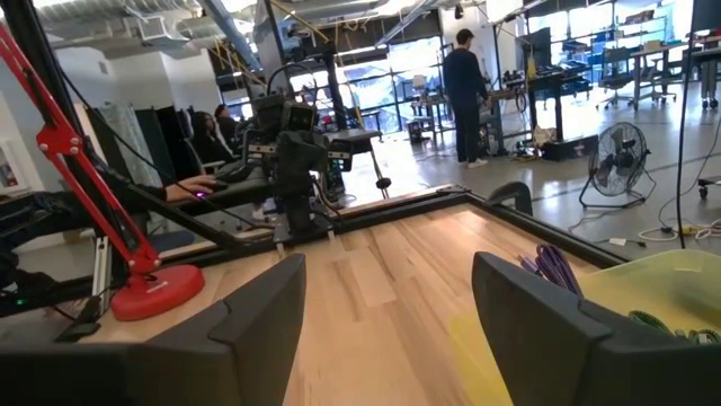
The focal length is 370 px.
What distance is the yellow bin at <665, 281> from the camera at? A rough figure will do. about 34 centimetres
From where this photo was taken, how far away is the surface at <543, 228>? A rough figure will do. about 57 centimetres
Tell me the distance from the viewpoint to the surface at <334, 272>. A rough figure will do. about 60 centimetres
